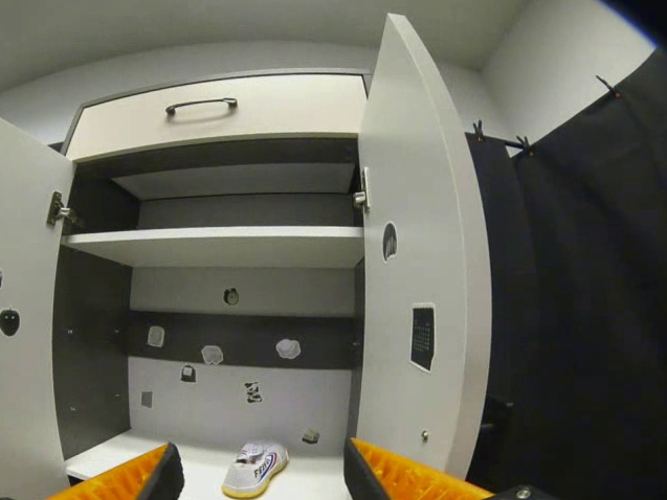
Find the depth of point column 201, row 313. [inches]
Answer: 23.9 in.
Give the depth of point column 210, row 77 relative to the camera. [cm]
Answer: 47.9 cm.
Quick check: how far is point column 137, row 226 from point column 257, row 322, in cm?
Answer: 36.4 cm.
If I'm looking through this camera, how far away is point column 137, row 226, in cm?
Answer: 64.2 cm.
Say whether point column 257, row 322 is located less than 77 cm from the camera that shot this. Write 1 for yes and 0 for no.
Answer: 1
